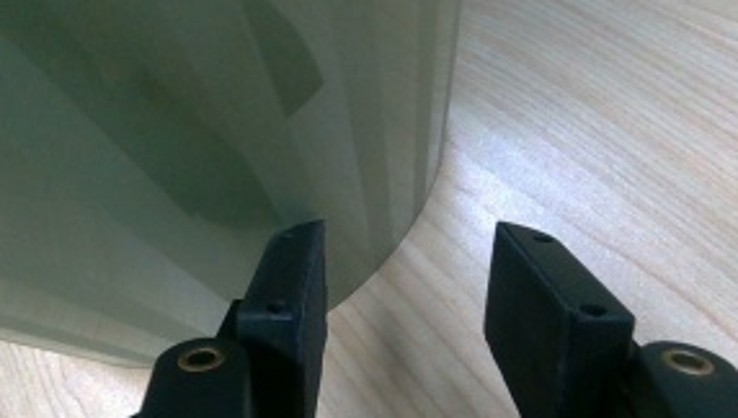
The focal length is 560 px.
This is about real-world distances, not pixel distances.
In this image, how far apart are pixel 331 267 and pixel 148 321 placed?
0.042m

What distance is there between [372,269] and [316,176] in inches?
2.46

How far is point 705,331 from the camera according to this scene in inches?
5.38

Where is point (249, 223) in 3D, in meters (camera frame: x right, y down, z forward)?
(-0.020, 0.002, 0.095)

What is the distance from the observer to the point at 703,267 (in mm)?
144

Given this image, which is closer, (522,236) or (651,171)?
(522,236)

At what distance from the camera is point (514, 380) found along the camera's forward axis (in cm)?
9.0

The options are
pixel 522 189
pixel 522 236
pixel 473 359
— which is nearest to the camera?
pixel 522 236

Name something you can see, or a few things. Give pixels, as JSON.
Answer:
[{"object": "pot wall", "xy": [130, 130]}]

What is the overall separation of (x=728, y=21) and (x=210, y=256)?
0.174m

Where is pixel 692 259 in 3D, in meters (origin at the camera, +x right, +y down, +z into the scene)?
(0.083, 0.013, 0.146)

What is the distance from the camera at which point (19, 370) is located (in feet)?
0.512

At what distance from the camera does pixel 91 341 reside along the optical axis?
0.375 ft

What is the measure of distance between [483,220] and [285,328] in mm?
96

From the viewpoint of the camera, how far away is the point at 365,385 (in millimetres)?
141

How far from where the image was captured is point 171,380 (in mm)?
66

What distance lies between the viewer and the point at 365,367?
143 mm

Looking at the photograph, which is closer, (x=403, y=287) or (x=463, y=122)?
(x=403, y=287)
